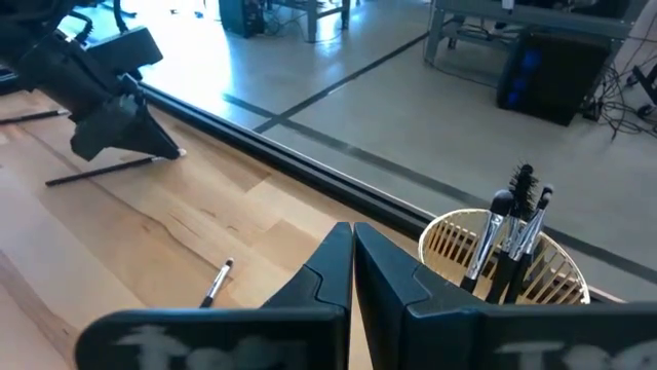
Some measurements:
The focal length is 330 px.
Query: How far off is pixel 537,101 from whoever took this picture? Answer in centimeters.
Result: 221.6
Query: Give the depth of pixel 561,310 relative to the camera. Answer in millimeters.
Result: 36
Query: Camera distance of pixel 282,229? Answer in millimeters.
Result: 305
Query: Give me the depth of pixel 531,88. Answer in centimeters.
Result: 220.8
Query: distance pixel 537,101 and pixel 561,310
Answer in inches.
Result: 104.1
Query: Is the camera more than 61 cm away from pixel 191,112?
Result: No
